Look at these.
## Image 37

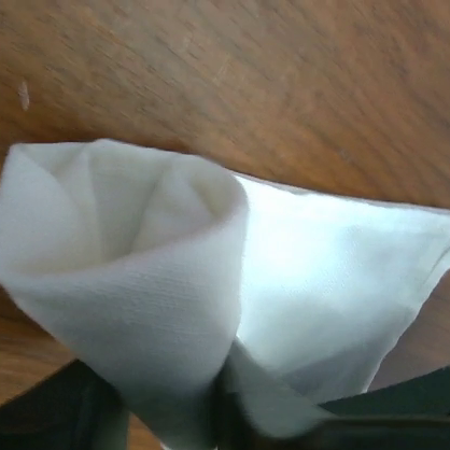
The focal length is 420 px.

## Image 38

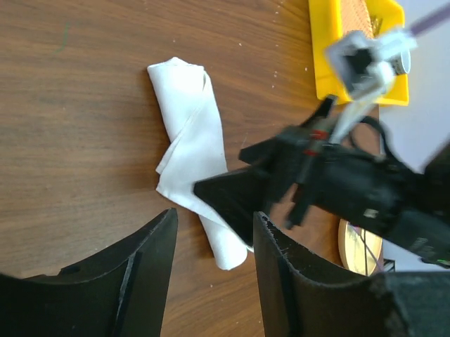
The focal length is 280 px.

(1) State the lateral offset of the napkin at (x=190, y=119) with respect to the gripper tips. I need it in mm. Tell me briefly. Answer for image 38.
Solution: About 33 mm left, I think.
